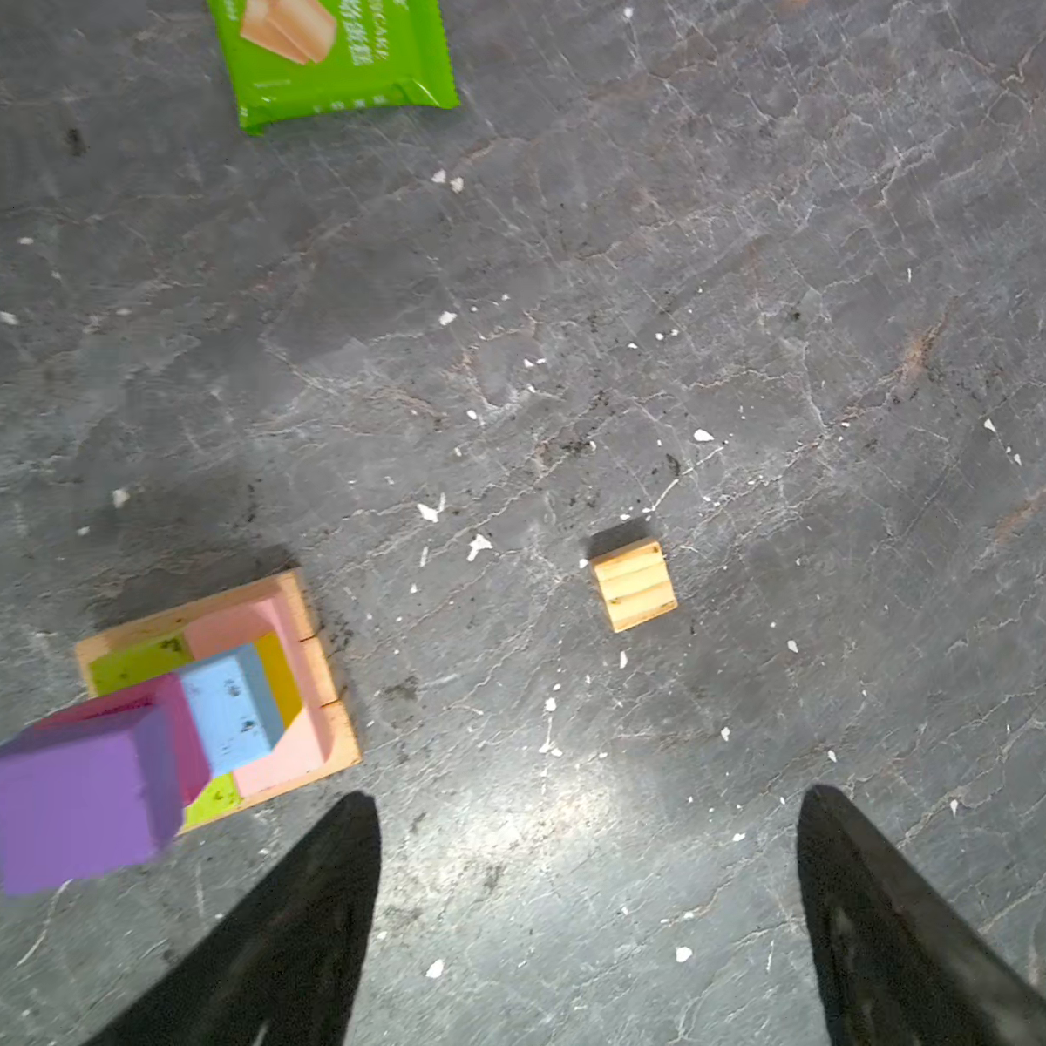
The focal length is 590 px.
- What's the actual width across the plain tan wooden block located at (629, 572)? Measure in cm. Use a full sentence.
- The plain tan wooden block located at (629, 572) measures 3.0cm across.
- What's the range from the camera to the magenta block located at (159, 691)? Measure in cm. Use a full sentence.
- Relative to the camera, the magenta block located at (159, 691) sits at a depth of 14.9cm.
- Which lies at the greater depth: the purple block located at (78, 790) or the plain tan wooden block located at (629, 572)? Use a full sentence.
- Comparing how far the purple block located at (78, 790) and the plain tan wooden block located at (629, 572) are from the camera, the farther is the plain tan wooden block.
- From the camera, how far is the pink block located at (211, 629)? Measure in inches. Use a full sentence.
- Measured from the camera, the pink block located at (211, 629) is 7.9in away.
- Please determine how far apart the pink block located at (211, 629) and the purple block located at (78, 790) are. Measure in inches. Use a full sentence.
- The 3D distance between the pink block located at (211, 629) and the purple block located at (78, 790) comes to 3.0in.
